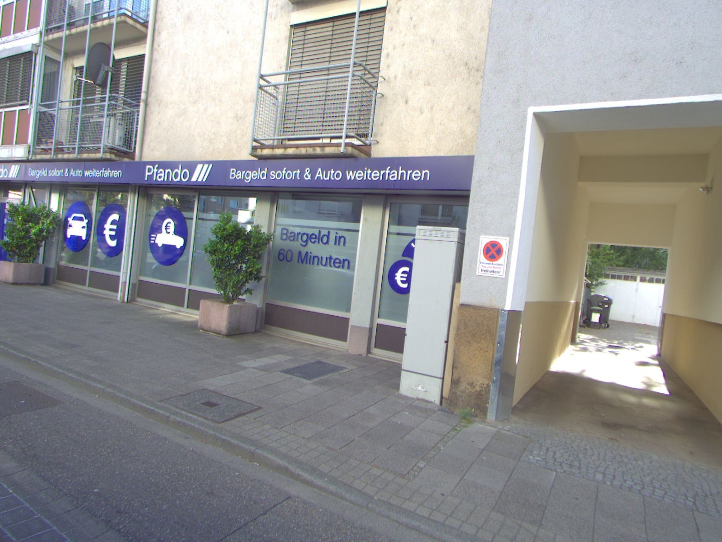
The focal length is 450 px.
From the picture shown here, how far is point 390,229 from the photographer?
6.92 m

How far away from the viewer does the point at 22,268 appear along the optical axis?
10857 millimetres

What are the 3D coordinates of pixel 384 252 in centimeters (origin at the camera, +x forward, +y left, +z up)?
(688, -37, 27)

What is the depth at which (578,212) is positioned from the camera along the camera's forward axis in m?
9.99

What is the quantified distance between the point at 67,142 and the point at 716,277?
45.8 feet

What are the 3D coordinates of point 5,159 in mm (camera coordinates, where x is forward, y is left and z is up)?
(11631, 8960, 2692)

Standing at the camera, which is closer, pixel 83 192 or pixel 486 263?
pixel 486 263

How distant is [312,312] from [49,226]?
779 centimetres

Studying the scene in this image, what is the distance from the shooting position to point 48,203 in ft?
38.8

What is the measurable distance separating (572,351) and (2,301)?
1247cm

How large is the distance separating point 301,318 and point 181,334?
190cm

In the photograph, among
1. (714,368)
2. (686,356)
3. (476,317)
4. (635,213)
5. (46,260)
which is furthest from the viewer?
(635,213)

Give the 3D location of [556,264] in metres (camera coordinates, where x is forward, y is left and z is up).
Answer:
(7.31, -3.25, 0.09)

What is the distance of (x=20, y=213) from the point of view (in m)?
10.8

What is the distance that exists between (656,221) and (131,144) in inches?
542

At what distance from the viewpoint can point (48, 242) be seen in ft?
37.9

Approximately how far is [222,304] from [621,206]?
462 inches

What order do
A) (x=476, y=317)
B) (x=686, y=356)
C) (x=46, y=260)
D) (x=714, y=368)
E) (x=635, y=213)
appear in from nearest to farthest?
(x=476, y=317) → (x=714, y=368) → (x=686, y=356) → (x=46, y=260) → (x=635, y=213)

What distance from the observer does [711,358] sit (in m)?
6.51

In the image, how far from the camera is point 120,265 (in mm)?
10354

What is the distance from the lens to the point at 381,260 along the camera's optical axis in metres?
6.92

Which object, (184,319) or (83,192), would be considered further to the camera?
(83,192)

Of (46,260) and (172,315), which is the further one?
(46,260)
